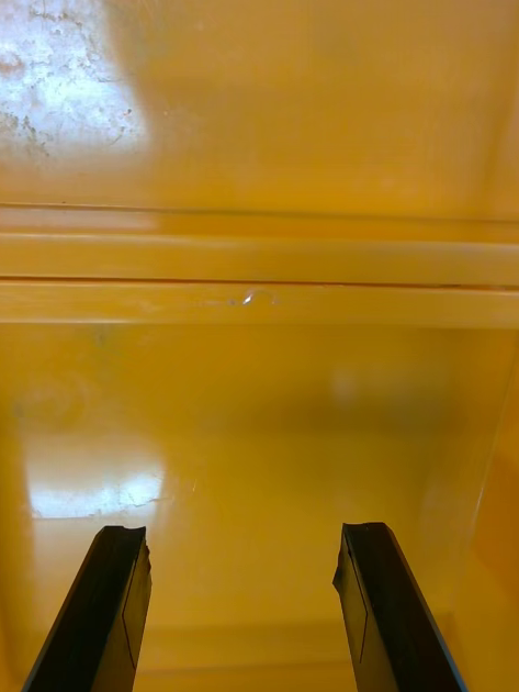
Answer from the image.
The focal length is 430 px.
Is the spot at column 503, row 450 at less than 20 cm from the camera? no
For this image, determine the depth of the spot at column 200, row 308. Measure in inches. 5.9 in
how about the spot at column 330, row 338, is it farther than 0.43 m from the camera no
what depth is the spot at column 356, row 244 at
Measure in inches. 5.8 in
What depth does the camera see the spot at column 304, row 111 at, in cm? 18.9 cm
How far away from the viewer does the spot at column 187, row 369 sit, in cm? 22.4 cm
